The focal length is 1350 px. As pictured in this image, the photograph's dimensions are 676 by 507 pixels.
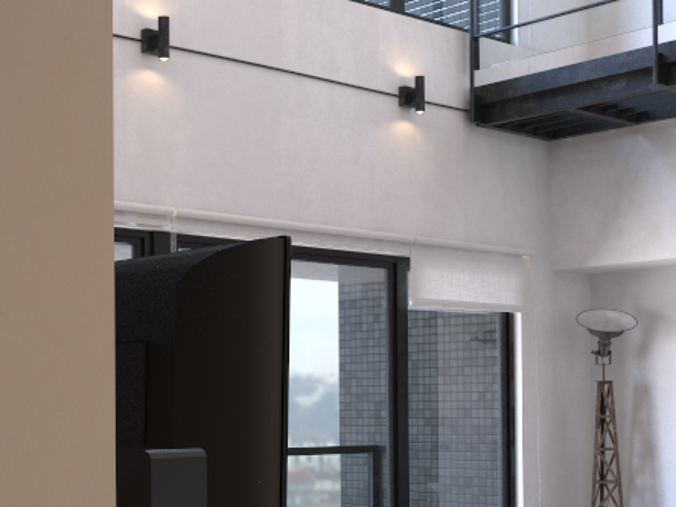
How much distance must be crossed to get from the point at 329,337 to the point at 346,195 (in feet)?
2.33

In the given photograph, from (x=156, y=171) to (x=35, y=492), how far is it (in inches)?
207

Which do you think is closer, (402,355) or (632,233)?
(402,355)

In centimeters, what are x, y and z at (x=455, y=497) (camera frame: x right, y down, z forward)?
(65, 133, 742)

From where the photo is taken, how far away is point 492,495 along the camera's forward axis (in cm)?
766

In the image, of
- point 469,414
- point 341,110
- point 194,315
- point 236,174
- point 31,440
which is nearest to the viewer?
point 31,440

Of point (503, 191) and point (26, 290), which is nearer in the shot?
point (26, 290)

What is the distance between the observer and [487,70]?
7789 mm

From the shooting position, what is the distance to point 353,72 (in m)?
6.98

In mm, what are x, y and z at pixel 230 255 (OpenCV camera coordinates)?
(-167, 2, 2118)

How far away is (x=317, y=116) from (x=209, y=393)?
15.6ft

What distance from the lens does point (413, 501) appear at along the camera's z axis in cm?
717

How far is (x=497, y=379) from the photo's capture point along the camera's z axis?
7771mm

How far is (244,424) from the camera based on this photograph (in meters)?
2.07

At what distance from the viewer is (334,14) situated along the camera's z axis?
6912 mm

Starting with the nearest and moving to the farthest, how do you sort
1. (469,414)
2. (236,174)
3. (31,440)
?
(31,440) → (236,174) → (469,414)

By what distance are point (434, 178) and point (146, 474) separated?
241 inches

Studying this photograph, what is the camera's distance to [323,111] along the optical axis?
680 cm

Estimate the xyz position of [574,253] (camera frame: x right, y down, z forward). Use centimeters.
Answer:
(133, 1, 798)

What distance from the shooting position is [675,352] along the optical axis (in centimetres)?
794

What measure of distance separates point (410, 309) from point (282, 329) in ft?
17.1

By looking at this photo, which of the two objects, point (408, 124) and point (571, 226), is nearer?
point (408, 124)

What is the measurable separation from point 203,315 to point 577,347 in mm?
6314
